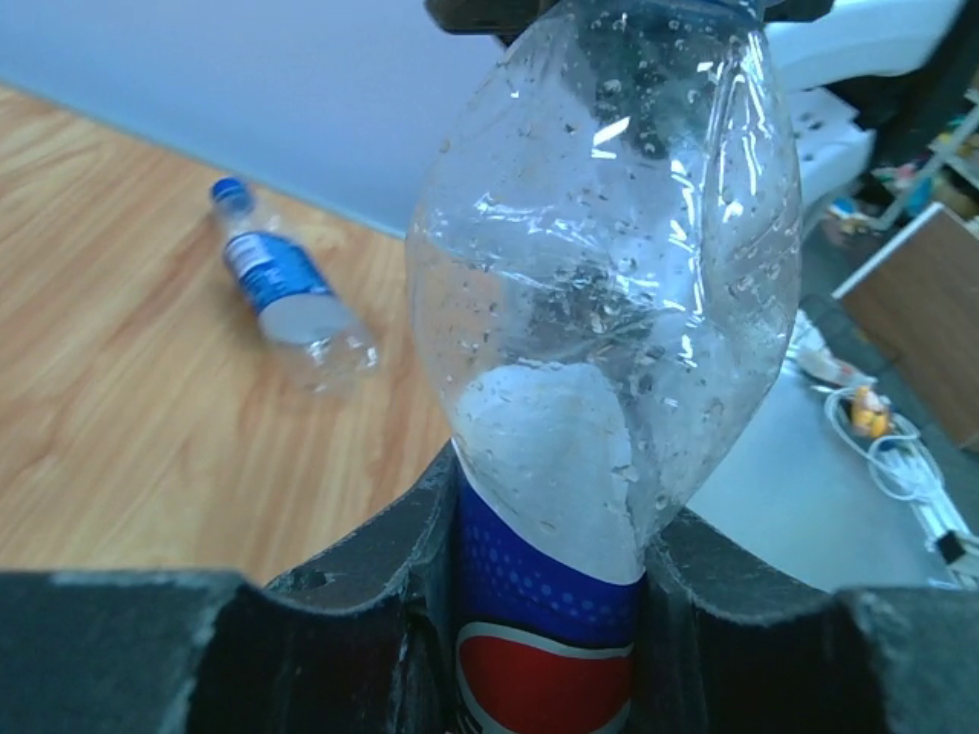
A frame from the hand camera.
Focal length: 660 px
Let's figure out how wide the bottle @ (314, 332) is. I need it in millimeters. Digits only. Answer: 55
